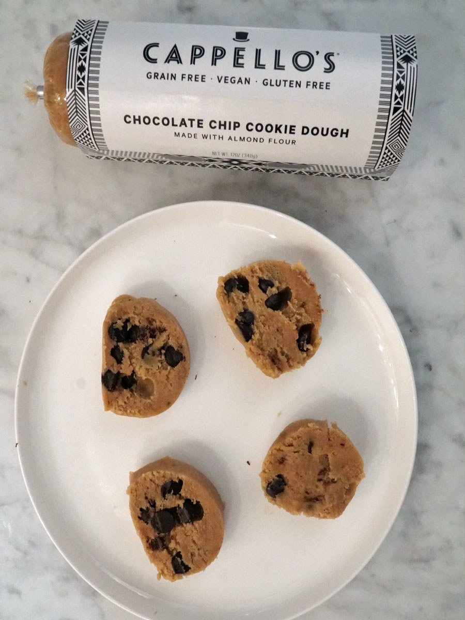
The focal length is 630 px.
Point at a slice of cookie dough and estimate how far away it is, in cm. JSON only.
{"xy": [176, 517], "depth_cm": 25.7}
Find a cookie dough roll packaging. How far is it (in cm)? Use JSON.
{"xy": [233, 96], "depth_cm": 23.4}
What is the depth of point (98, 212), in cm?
28.1
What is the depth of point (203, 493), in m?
0.255
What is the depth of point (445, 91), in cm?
27.9
